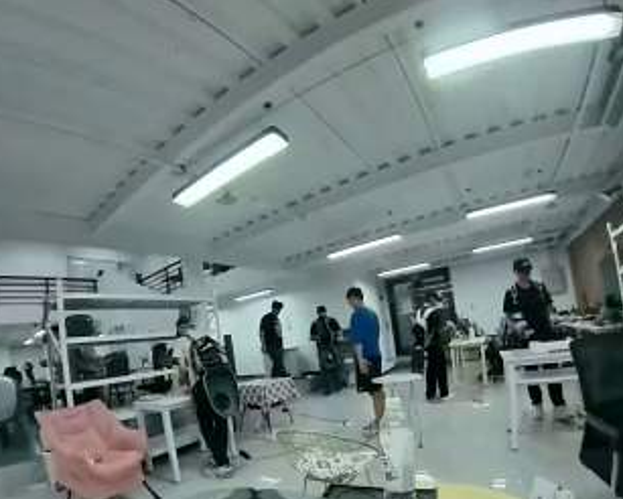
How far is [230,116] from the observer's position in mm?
2183

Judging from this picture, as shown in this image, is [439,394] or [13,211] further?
[439,394]

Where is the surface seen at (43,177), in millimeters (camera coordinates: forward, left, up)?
(2349, 2467, 868)

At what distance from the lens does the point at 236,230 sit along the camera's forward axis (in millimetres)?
4747

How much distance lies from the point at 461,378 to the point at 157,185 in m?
5.76

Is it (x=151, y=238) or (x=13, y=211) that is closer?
(x=13, y=211)

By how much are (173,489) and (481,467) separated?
8.532ft

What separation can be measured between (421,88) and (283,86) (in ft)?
3.84

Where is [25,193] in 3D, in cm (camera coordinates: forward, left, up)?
(241.6, 282.7, 78.5)

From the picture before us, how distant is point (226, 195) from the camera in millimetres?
2929

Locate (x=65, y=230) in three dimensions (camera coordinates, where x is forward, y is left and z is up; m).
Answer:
(3.113, 2.937, 0.416)

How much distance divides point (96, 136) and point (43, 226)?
1724mm

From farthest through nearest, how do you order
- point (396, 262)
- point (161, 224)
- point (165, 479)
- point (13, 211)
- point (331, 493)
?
point (396, 262) → point (161, 224) → point (13, 211) → point (165, 479) → point (331, 493)

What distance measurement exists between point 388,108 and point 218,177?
5.102 feet

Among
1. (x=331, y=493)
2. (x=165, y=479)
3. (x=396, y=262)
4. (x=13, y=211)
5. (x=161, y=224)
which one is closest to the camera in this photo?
(x=331, y=493)

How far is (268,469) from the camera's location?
230.7 cm

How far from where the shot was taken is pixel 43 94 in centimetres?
160.7

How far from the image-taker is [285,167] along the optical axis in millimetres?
3373

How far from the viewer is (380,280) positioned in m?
5.91

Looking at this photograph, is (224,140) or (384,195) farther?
(384,195)

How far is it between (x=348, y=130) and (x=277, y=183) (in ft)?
3.54

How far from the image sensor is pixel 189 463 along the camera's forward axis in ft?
8.09

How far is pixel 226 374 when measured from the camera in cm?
248.8
